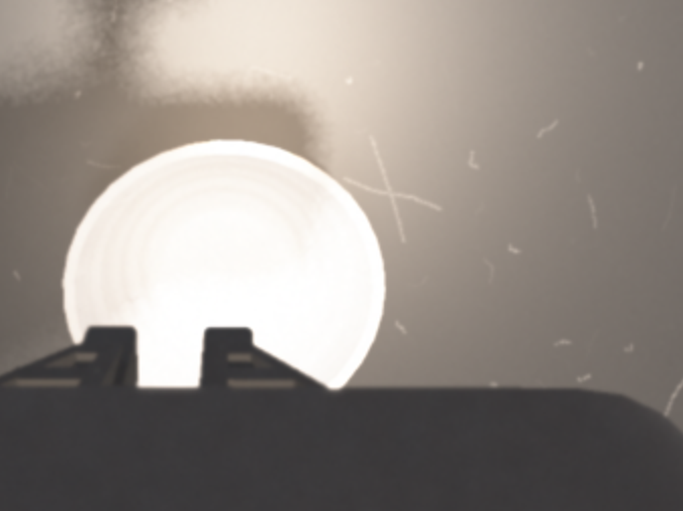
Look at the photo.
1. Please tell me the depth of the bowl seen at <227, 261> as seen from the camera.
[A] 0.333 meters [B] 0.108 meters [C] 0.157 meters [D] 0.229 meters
D
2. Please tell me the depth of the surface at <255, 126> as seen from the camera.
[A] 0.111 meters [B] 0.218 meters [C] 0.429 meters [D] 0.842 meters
B
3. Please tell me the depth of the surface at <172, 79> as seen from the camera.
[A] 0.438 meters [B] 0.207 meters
B
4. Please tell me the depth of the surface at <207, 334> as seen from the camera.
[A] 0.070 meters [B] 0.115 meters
B
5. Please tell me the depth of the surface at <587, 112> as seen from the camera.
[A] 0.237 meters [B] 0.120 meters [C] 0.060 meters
A
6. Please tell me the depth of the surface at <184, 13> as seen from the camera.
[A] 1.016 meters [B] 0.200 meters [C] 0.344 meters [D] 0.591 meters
B
